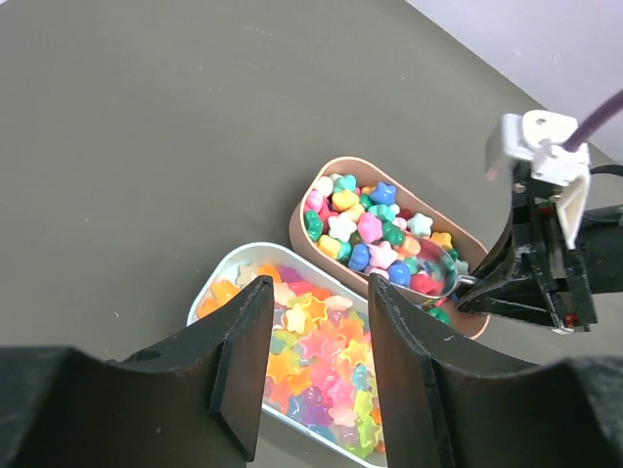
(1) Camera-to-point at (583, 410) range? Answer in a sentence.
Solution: The image puts the point at (583, 410) at a depth of 32 mm.
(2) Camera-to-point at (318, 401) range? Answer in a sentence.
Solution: The image puts the point at (318, 401) at a depth of 275 mm.
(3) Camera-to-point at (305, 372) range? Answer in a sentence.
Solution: The image puts the point at (305, 372) at a depth of 279 mm.
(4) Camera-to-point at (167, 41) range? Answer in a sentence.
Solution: The image puts the point at (167, 41) at a depth of 356 mm.
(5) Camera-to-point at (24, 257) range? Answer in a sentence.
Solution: The image puts the point at (24, 257) at a depth of 258 mm.
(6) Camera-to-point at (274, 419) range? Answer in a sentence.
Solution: The image puts the point at (274, 419) at a depth of 277 mm.
